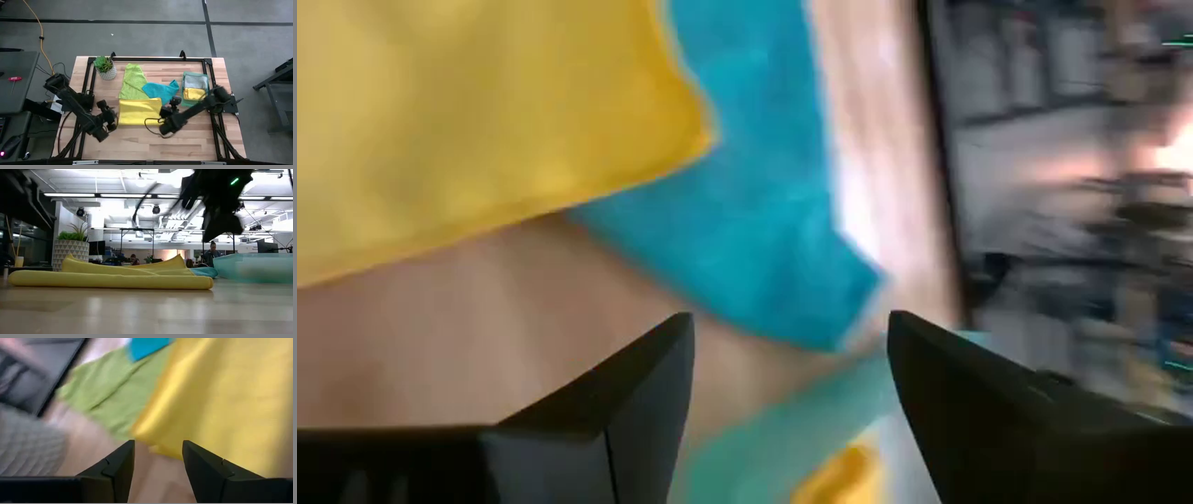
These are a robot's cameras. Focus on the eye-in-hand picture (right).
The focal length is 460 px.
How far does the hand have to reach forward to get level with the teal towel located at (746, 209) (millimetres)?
That'd be 122 mm.

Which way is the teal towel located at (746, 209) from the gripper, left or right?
Left for the teal towel located at (746, 209).

